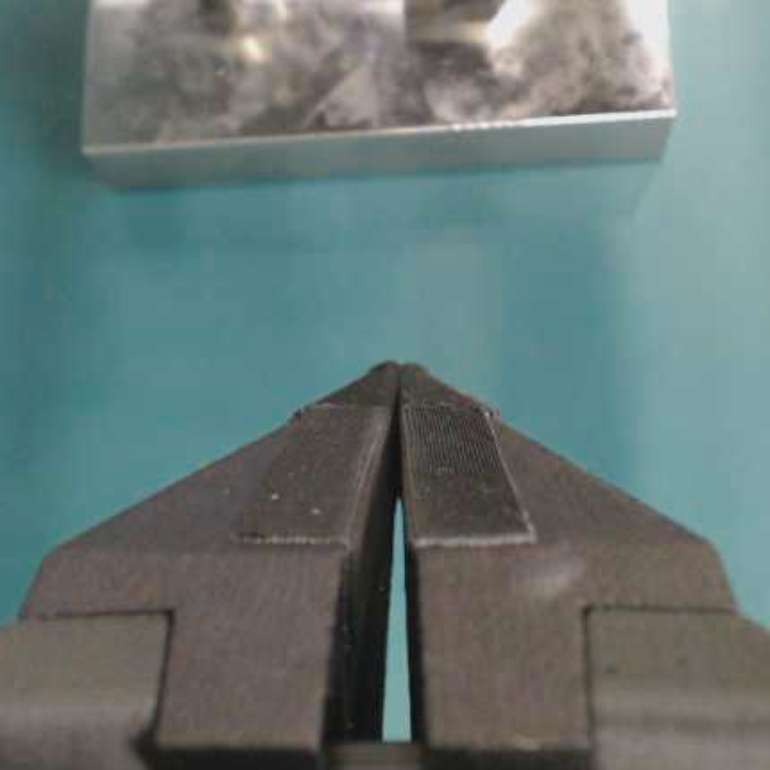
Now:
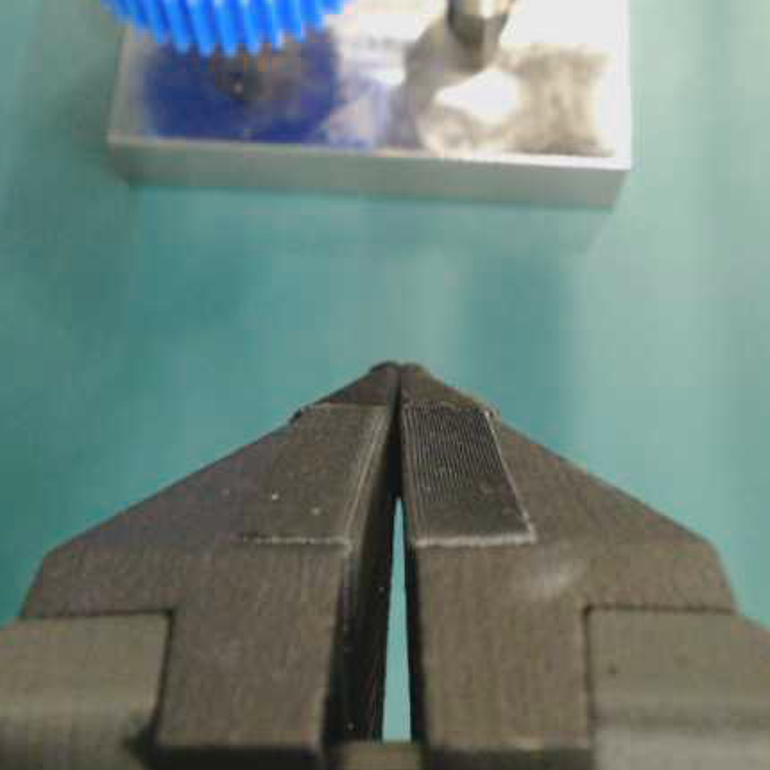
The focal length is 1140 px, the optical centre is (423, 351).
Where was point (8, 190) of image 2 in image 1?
out of view
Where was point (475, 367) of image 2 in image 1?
[520, 363]
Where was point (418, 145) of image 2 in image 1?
[430, 119]
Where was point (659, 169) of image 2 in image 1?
[709, 106]
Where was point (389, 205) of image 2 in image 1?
[405, 183]
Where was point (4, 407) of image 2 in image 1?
[10, 460]
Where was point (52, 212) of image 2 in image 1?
[36, 233]
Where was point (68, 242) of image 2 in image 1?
[57, 266]
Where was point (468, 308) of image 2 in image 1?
[505, 295]
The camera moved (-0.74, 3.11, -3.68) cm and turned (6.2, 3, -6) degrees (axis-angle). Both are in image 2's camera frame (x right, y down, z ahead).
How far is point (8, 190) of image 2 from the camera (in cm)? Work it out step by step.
Same point in image 1: out of view, so can't triangulate
Estimated depth ~ 34.3 cm
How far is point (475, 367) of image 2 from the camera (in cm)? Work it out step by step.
Same point in image 1: (520, 363)
Lens distortion: small
With the camera's turn undone = (520, 363) rotated by (-6.2, -3, 6) degrees = (452, 494)
Shift in y = 494 - 367 = 127 px
Pixels from centre = 494 - 351 = 143 px
Depth = (focal length * move down - pixels from centre * move ahead) / shift = (1140 * 3.11 - 143 * (-3.68)) / 127 = (3545.4 - (-526.24)) / 127 = 4071.64 / 127 = 32.1 cm
